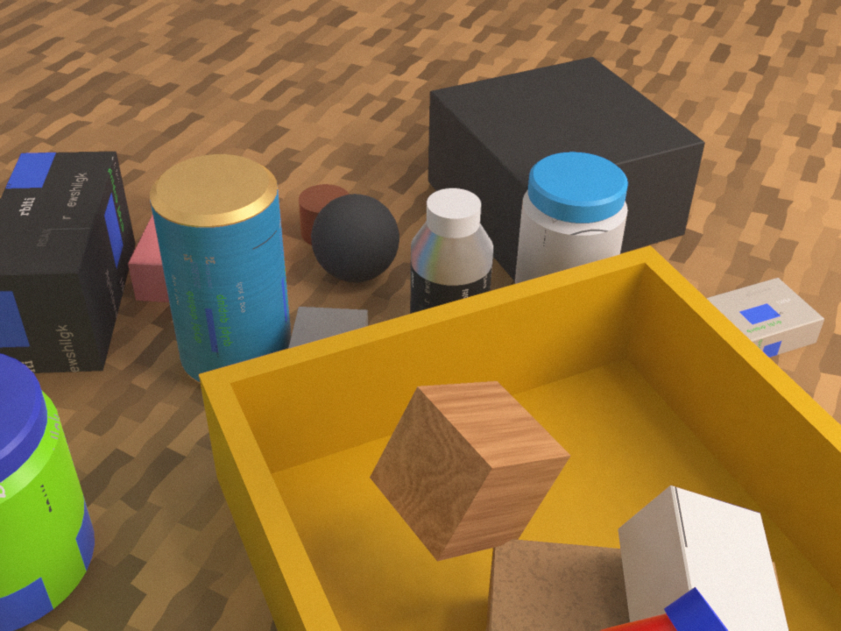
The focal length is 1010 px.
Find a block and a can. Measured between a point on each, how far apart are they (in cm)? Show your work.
Block: at (467, 467), depth ≈ 39.9 cm
Can: at (222, 260), depth ≈ 51.7 cm
Offset across the image ≈ 14.9 cm
Depth offset = 51.7 - 39.9 = 11.8 cm
Total distance = sqrt(offset across the image^2 + depth offset^2) = sqrt(14.9^2 + 11.8^2) = 19.0 cm
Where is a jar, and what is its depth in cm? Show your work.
Position in the image: (570, 214)
Opposite edges: (521, 215), (624, 225)
Apparent size = sqrt((624 - 521)^2 + (225 - 215)^2) = 103 px
True size ≈ 5.9 cm
Distance from the camera = focal length * true size / apparent size = 1010 * 5.9 / 103 = 57.9 cm
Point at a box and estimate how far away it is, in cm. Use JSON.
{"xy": [555, 118], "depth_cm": 67.6}
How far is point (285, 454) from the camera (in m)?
0.525
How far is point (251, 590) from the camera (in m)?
0.478
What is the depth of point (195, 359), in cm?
56.7
